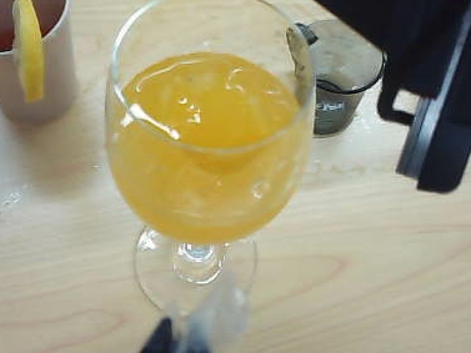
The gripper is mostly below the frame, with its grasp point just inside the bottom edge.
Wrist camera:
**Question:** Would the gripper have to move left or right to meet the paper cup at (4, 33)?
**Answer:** left

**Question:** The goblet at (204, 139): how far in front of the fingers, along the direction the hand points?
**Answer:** 96 millimeters

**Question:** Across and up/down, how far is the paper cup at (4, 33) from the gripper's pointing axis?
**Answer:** left: 144 millimeters; down: 55 millimeters

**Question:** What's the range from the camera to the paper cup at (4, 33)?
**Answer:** 374 millimeters

